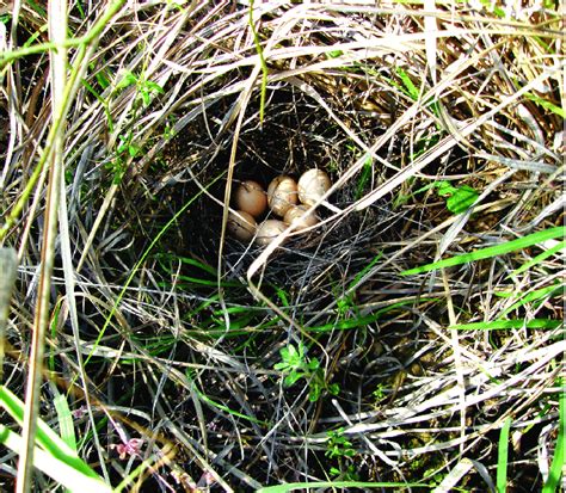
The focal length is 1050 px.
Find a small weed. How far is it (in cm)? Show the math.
Pixel: (303, 370)
Edges: (280, 351), (336, 394)
Size in the image = sqrt((336 - 280)**2 + (394 - 351)**2) = 71 px
True size ~ 4.7 cm
Distance from the camera = focal length * true size / size in the image = 1050 * 4.7 / 71 = 69.5 cm
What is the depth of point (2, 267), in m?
0.550
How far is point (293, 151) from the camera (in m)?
0.835
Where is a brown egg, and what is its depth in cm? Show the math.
Pixel: (282, 195)
Edges: (278, 215), (285, 176)
Size in the image = sqrt((285 - 278)**2 + (215 - 176)**2) = 40 px
True size ~ 3.2 cm
Distance from the camera = focal length * true size / size in the image = 1050 * 3.2 / 40 = 84.0 cm
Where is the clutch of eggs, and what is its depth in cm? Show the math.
Pixel: (278, 204)
Edges: (227, 227), (330, 182)
Size in the image = sqrt((330 - 227)**2 + (227 - 182)**2) = 112 px
True size ~ 8.9 cm
Distance from the camera = focal length * true size / size in the image = 1050 * 8.9 / 112 = 83.4 cm
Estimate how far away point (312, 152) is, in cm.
83.4
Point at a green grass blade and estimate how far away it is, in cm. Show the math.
Pixel: (339, 486)
Edges: (256, 492), (431, 486)
Size in the image = sqrt((431 - 256)**2 + (492 - 486)**2) = 175 px
True size ~ 11.0 cm
Distance from the camera = focal length * true size / size in the image = 1050 * 11.0 / 175 = 66.0 cm
